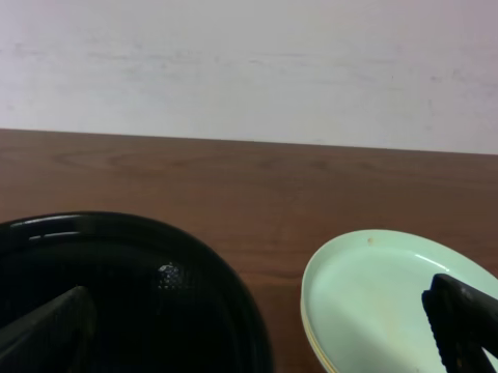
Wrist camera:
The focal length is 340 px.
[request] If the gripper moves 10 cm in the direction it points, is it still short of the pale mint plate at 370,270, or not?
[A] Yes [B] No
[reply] A
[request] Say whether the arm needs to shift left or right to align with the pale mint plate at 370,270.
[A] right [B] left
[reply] A
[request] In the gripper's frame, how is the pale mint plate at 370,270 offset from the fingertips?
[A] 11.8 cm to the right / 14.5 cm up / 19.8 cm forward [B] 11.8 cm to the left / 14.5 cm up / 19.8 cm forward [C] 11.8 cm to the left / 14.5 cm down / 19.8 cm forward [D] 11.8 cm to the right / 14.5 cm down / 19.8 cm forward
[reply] D
